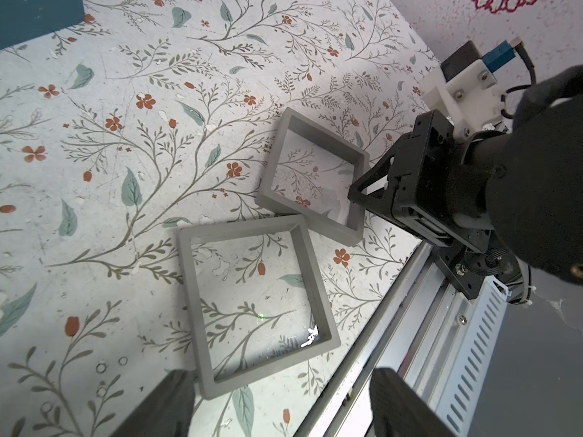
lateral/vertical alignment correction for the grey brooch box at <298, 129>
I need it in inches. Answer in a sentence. Relative to where the gripper currently aims, the grey brooch box at <298, 129> lies 0.4 inches to the right and 1.6 inches up.
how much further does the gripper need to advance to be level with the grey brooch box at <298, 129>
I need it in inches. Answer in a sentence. In the gripper's forward direction, the gap from the tips to the grey brooch box at <298, 129> measures 10.0 inches.
